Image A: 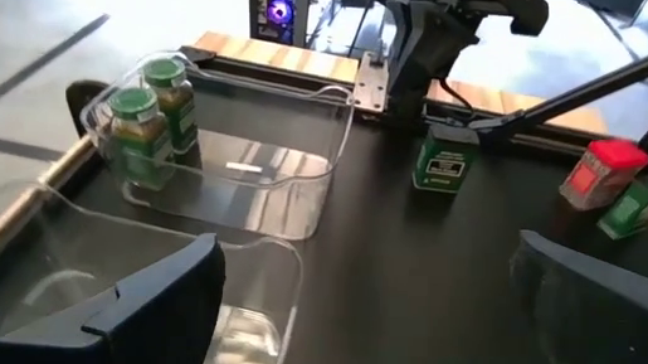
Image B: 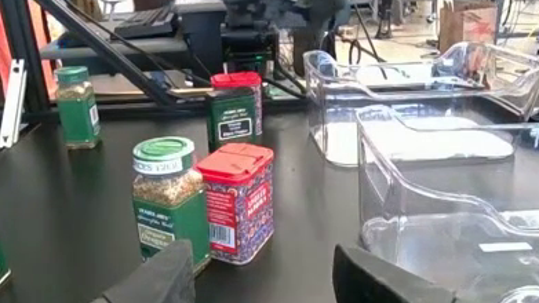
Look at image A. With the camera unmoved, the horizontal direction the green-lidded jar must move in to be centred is right.
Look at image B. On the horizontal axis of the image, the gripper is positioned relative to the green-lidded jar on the right.
